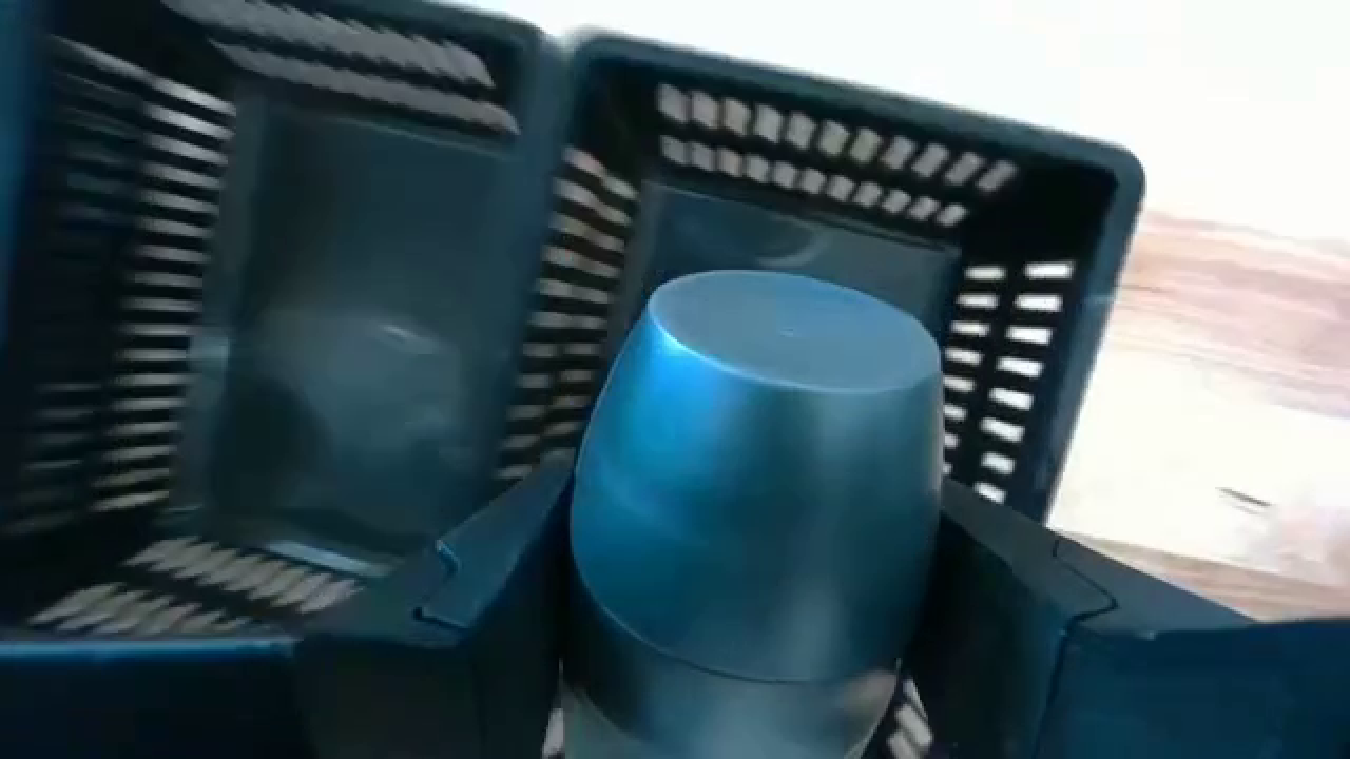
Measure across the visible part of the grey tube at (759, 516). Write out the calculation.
Real span ≈ 4.3 cm
Edges: (570, 511), (937, 521)
Apparent span = sqrt((937 - 570)^2 + (521 - 511)^2) = 367 px
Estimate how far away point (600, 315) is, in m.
0.182
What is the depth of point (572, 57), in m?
0.143
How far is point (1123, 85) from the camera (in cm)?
18.0
